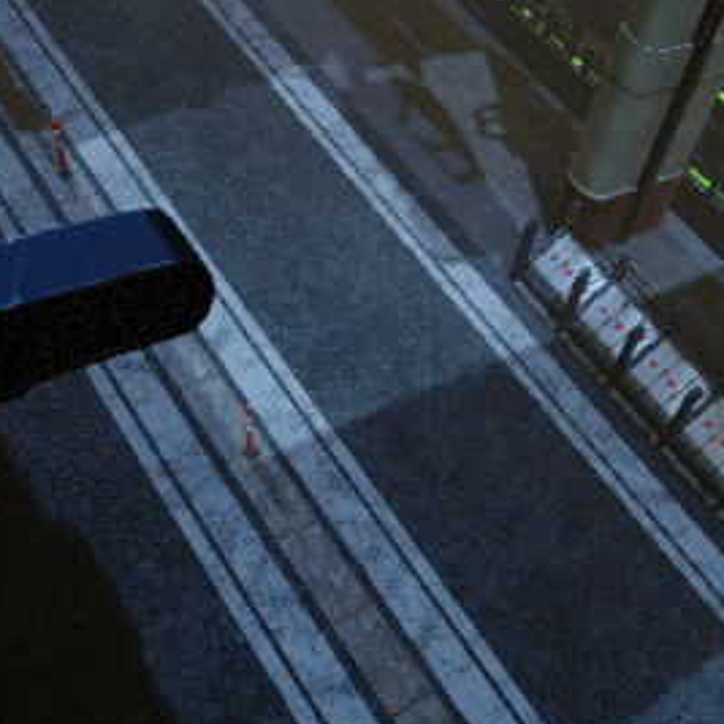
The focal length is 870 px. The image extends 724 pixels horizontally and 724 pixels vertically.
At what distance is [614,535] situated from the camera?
10802mm

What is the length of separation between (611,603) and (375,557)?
9.73 feet

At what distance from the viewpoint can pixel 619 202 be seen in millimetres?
13666

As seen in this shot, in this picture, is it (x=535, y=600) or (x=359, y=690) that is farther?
(x=535, y=600)

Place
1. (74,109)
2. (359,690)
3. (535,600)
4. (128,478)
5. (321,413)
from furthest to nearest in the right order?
1. (74,109)
2. (321,413)
3. (128,478)
4. (535,600)
5. (359,690)

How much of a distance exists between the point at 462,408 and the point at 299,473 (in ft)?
8.00

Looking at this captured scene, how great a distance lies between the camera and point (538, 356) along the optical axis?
12.7 metres

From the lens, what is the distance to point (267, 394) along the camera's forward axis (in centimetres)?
1180

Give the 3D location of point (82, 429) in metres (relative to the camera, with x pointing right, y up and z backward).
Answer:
(-3.22, -0.89, -11.20)

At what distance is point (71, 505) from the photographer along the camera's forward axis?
1051 centimetres

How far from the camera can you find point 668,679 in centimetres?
954

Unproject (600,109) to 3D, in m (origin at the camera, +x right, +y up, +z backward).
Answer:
(3.50, 3.60, -12.56)

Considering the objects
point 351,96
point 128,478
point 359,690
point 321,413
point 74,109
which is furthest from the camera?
point 351,96

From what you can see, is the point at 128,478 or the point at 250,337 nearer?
the point at 128,478

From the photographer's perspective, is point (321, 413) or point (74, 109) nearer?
point (321, 413)

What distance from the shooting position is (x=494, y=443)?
38.1 ft

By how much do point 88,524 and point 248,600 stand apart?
2.00m

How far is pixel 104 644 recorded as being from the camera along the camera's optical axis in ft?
31.0

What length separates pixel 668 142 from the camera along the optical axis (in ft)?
42.5

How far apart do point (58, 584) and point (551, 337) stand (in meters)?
7.39

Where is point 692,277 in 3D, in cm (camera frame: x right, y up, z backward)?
(567, 143, -1429)

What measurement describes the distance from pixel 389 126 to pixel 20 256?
10.8m

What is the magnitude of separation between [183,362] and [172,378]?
0.29 m
